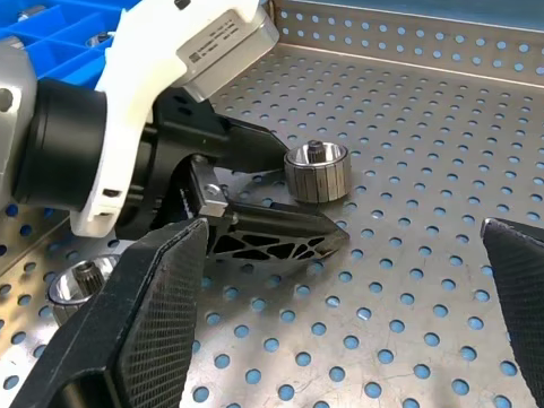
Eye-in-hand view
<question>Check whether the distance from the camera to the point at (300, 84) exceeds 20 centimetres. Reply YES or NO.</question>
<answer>YES</answer>
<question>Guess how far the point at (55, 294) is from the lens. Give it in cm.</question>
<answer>18 centimetres</answer>
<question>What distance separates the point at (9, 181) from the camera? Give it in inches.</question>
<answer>6 inches</answer>
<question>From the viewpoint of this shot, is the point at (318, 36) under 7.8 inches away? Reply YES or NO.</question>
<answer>NO</answer>
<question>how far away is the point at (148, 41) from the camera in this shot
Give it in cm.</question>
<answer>15 centimetres</answer>
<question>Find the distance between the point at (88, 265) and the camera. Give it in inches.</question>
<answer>7 inches</answer>
